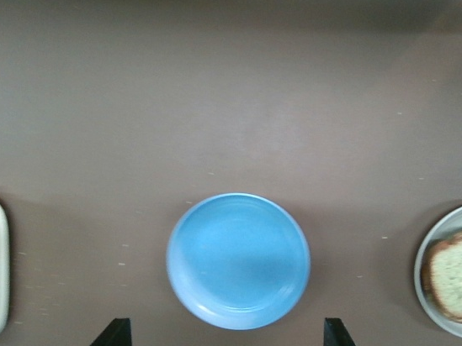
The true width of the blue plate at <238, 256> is 0.200 m.
